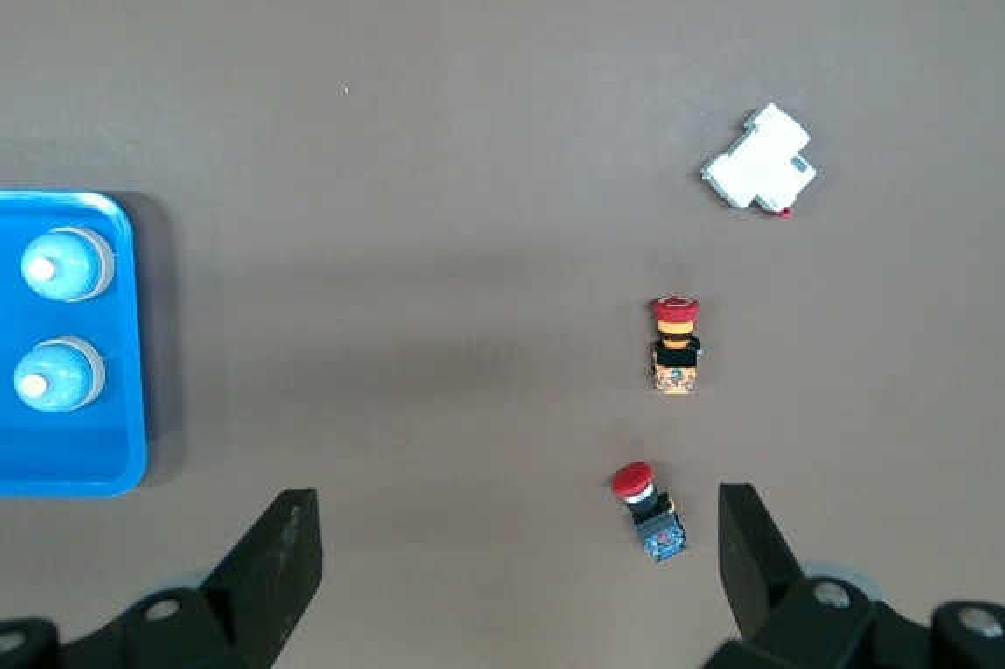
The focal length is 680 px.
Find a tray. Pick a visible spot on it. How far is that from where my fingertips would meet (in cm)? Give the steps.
Where the fingertips would meet: at (519, 498), depth ≈ 16.4 cm
Tray: at (88, 450), depth ≈ 60.2 cm
Ahead = object depth - fingertip depth = 60.2 - 16.4 = 43.8 cm
Right of the fingertips ≈ -41.6 cm
Down from the fingertips ≈ 11.9 cm
Straight-line distance = √(ahead² + right² + down²) = √(43.8² + (-41.6)² + 11.9²) = 61.6 cm
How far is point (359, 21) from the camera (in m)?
0.560
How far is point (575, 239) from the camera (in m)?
0.577
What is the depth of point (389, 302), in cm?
58.6
